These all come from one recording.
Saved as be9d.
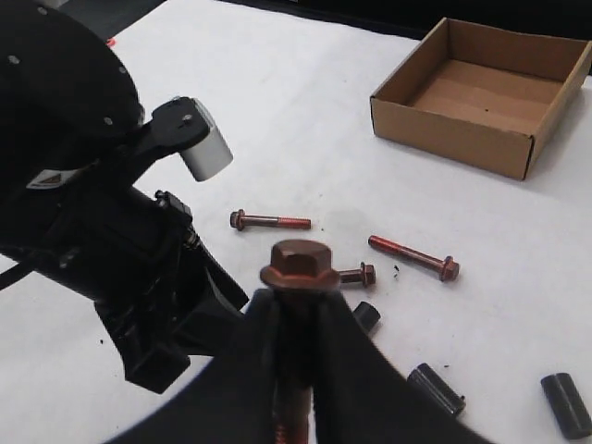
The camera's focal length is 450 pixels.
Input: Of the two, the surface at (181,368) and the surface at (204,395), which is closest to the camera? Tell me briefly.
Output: That would be the surface at (204,395).
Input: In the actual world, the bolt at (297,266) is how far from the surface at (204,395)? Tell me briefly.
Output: I'd say 4.1 cm.
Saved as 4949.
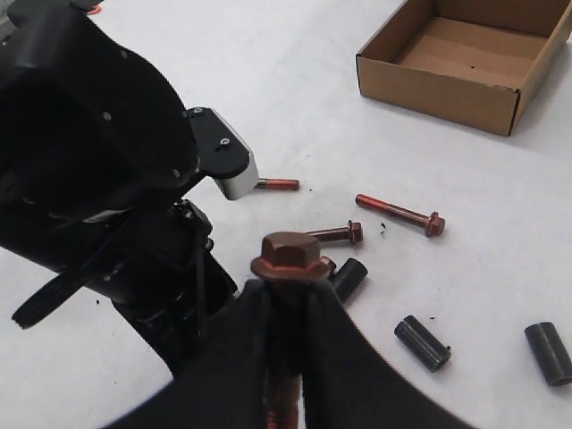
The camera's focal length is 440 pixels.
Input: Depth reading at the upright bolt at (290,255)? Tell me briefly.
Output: I'd say 10.5 cm.
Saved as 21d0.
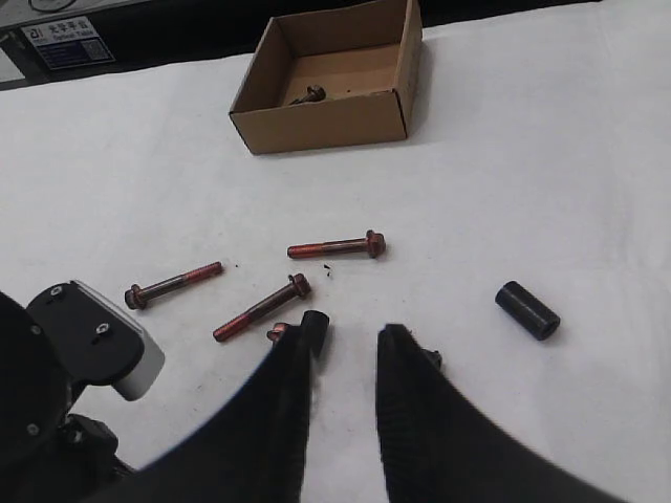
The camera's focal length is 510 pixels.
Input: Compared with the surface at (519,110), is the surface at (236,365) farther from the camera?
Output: no
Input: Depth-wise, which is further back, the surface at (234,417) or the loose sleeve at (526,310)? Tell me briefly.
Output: It's the loose sleeve at (526,310).
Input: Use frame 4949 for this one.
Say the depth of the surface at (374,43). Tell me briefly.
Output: It's roughly 42.4 cm from the lens.
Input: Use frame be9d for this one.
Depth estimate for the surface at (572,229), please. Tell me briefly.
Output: Roughly 34.8 cm from the viewpoint.
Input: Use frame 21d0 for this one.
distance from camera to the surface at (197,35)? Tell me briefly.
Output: It's 66.5 cm away.
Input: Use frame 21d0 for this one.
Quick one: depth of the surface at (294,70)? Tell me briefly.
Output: It's 54.8 cm away.
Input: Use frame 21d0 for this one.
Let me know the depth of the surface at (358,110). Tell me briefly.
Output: 41.1 cm or so.
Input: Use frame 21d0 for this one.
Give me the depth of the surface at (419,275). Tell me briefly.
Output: The depth is 34.7 cm.
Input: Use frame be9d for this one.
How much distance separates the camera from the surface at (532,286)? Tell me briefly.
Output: Approximately 32.5 cm.
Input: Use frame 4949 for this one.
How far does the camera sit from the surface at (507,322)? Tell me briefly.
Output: The surface at (507,322) sits about 28.7 cm away.
